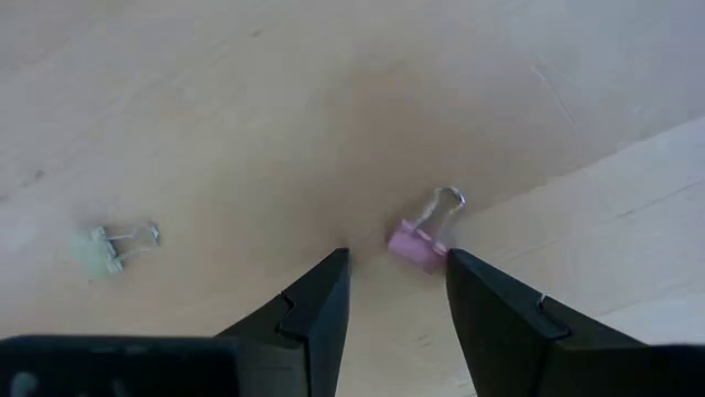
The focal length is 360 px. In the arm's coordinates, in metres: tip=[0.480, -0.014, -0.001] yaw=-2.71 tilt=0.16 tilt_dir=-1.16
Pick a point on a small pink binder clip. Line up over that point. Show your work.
Small pink binder clip: at (419, 234)
Going straight down, the gripper lands at: (387, 261)
Error right in the picture ~ 0.010 m
Error up in the picture ~ 0.009 m
Picture right, in the arm's axes = (cos(yaw), sin(yaw)) = (cos(-2.71), sin(-2.71)) = (-0.908, -0.418)
Picture up, in the arm's axes = (-sin(yaw), cos(yaw)) = (0.418, -0.908)
Move = error right * picture right + error up * picture up = 0.010 * (-0.908, -0.418) + 0.009 * (0.418, -0.908) = (-0.005, -0.012) m
New position = tip + move = (0.480, -0.014) + (-0.005, -0.012) = (0.475, -0.026) m
Length of the move = sqrt((-0.005)**2 + (-0.012)**2) = 0.013 m
Lined up to begin with (within 0.02 m)? 0.013 < 0.02, so yes
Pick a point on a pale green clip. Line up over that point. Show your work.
Pale green clip: at (109, 247)
Going straight down, the gripper lands at: (387, 261)
Error right in the picture ~ -0.088 m
Error up in the picture ~ 0.005 m
Picture right, in the arm's axes = (cos(yaw), sin(yaw)) = (cos(-2.71), sin(-2.71)) = (-0.908, -0.418)
Picture up, in the arm's axes = (-sin(yaw), cos(yaw)) = (0.418, -0.908)
Move = error right * picture right + error up * picture up = -0.088 * (-0.908, -0.418) + 0.005 * (0.418, -0.908) = (0.082, 0.032) m
New position = tip + move = (0.480, -0.014) + (0.082, 0.032) = (0.562, 0.018) m
Length of the move = sqrt(0.082**2 + 0.032**2) = 0.088 m
Lined up to begin with (within 0.02 m)? 0.088 >= 0.02, so no
